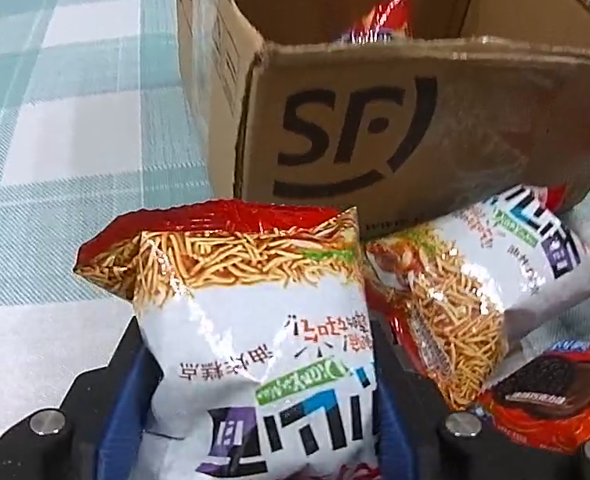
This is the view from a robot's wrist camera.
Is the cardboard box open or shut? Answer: The cardboard box is open at the top.
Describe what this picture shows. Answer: A gripper is around a shiny white and red snack bag in front of an open brown cardboard box, with more colourful packets nearby on a blue and white checked cloth.
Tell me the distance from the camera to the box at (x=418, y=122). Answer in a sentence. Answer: Relative to the camera, the box at (x=418, y=122) sits at a depth of 173 mm.
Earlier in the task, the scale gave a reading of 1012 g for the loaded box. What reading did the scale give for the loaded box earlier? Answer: 1012 g
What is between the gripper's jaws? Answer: A white snack bag with noodle pictures
